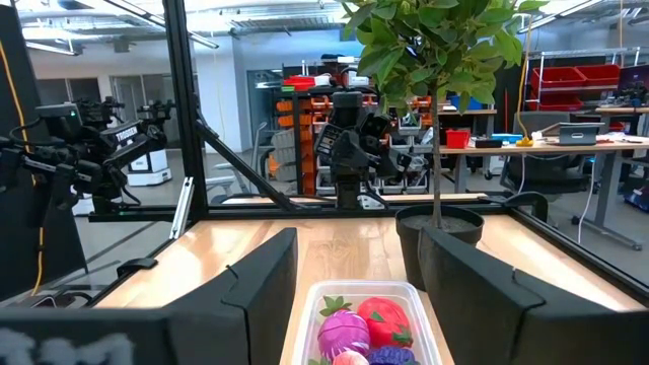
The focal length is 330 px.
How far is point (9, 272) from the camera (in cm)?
199.4
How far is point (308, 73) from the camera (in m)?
3.619
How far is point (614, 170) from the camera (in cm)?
232.7
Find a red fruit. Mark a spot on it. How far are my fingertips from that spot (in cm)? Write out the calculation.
Where the fingertips would meet: pixel (356, 239), depth ≈ 10.9 cm
Red fruit: pixel (379, 310), depth ≈ 35.1 cm
Ahead = object depth - fingertip depth = 35.1 - 10.9 = 24.2 cm
Right of the fingertips ≈ 4.9 cm
Down from the fingertips ≈ 11.8 cm
Distance = √(ahead² + right² + down²) = √(24.2² + 4.9² + 11.8²) = 27.4 cm
